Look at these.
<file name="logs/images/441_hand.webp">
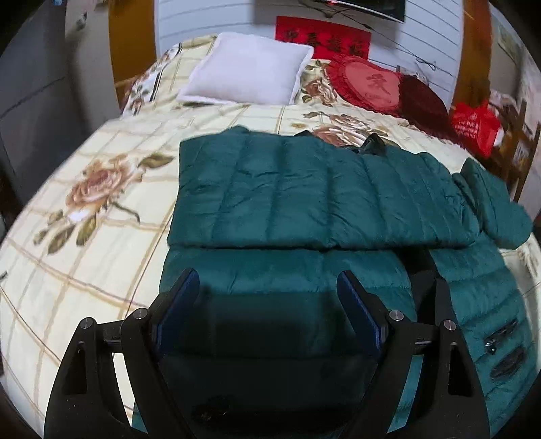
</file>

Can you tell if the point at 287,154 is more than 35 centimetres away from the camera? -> No.
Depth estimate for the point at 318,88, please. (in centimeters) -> 76.9 centimetres.
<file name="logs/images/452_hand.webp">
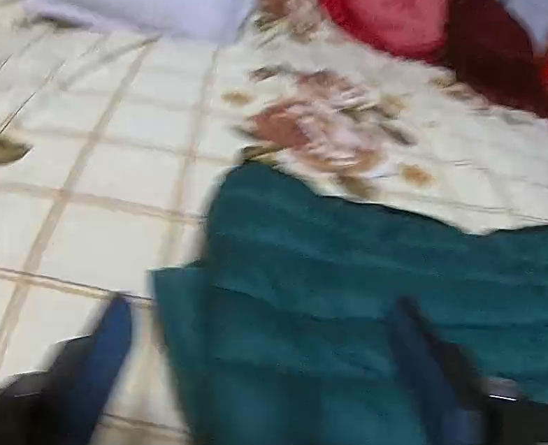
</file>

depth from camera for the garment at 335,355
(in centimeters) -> 21.6 centimetres.
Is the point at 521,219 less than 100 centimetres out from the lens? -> Yes.
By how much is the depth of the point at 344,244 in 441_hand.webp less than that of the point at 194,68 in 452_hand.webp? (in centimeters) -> 44.3 centimetres.
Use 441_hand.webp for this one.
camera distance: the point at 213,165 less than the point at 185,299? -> No.
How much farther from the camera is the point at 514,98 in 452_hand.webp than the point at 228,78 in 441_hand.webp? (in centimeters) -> 45.1 centimetres.
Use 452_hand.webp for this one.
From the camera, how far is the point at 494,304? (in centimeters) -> 26.3 centimetres.
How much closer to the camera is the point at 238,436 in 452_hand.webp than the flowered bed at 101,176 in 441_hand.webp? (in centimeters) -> 12.3 centimetres.
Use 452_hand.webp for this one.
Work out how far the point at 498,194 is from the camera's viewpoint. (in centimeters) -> 55.5 centimetres.
